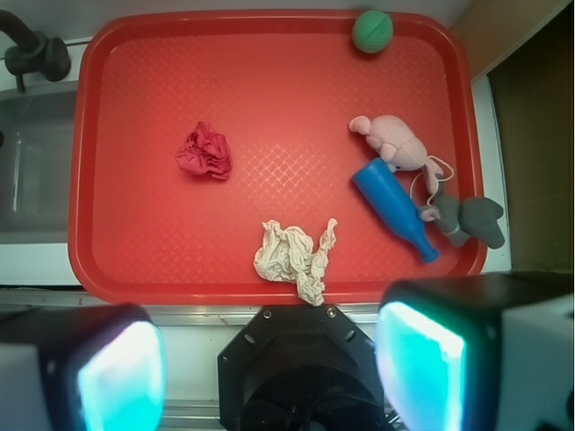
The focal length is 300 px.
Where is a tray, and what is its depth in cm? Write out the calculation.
Location: (280, 80)
Edge pixels: (73, 158), (478, 158)
Size in pixels = 478 - 73 = 405 px
Physical size ≈ 41.9 cm
Depth = focal length · physical size / size in pixels = 300 · 41.9 / 405 = 31.0 cm
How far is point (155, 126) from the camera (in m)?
0.315
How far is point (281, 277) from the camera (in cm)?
28.0
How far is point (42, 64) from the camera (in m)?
0.299
